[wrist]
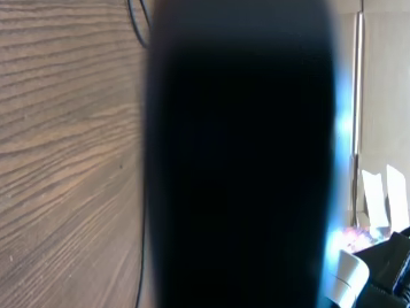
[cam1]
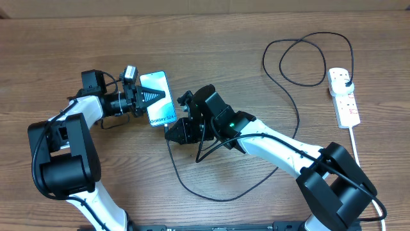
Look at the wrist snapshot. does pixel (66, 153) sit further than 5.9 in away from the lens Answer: Yes
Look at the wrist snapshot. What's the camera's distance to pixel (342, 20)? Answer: 36.8 in from the camera.
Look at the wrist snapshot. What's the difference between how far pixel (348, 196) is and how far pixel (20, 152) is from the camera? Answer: Depth difference is 31.8 in.
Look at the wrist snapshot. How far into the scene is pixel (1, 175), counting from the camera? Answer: Around 8.8 in.
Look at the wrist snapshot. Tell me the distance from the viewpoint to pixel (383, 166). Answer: It's roughly 40.0 in from the lens.
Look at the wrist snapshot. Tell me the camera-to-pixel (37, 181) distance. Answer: Estimated at 10.2 in.
